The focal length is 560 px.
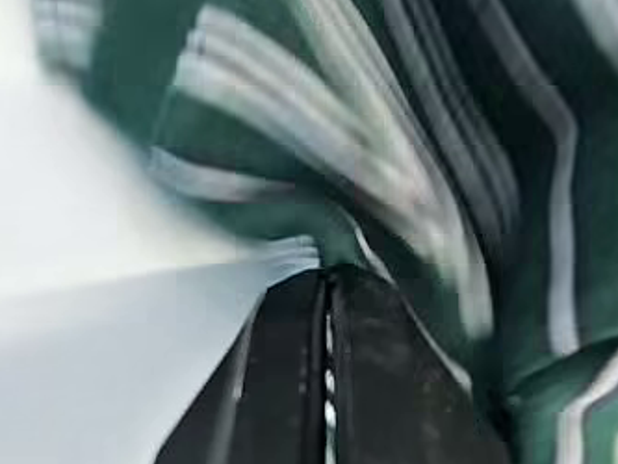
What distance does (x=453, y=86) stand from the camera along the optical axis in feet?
0.38

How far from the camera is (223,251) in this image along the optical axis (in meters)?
0.10

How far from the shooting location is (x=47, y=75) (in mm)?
99

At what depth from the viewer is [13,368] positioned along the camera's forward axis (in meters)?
0.09

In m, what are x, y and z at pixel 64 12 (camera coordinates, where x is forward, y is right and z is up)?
(0.099, -0.042, 0.038)

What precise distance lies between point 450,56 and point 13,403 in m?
0.10

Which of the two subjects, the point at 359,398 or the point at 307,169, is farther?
the point at 307,169

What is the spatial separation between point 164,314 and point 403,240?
43mm

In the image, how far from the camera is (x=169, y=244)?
0.10 meters

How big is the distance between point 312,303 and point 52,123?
0.06 m

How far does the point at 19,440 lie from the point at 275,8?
8.0 cm

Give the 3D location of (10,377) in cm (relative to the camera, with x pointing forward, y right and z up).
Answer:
(9.2, -4.6, -2.3)

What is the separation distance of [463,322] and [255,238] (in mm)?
40

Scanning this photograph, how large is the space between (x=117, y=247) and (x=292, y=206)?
0.03 metres

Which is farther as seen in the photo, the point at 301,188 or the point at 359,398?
the point at 301,188

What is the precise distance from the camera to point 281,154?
0.10 m

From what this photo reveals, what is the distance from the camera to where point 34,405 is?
0.09 metres

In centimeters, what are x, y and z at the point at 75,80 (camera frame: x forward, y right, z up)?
(9.9, -4.0, 2.6)

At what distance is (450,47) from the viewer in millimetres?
115

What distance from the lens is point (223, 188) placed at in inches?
3.86
